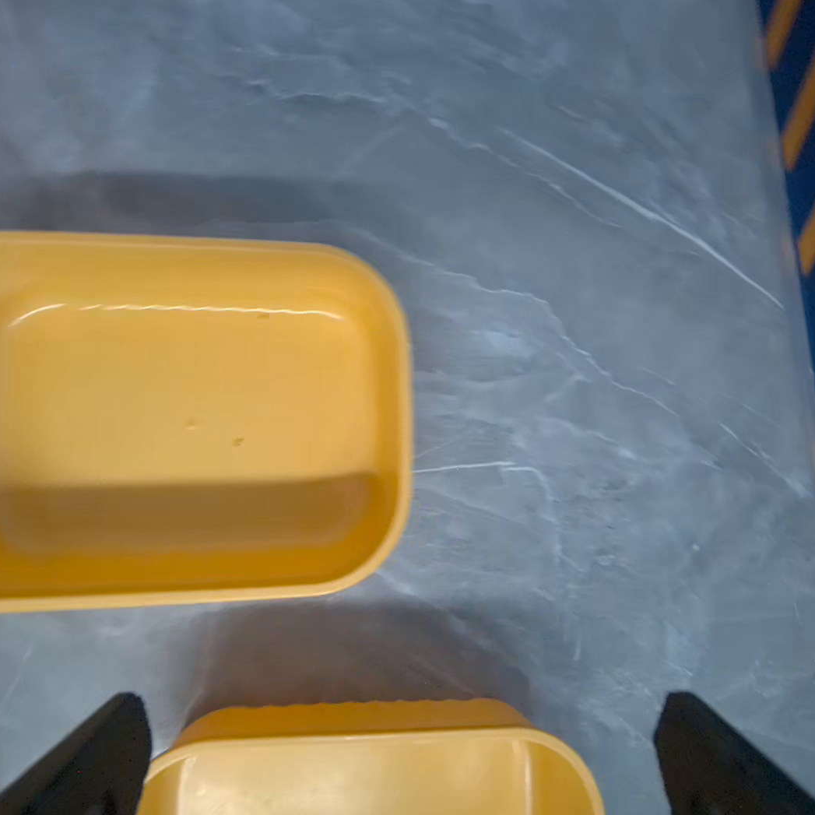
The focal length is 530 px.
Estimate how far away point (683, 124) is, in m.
0.372
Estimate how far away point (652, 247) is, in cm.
36.3
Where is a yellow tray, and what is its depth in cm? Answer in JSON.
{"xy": [141, 407], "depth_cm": 30.8}
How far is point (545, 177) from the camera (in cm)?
35.6
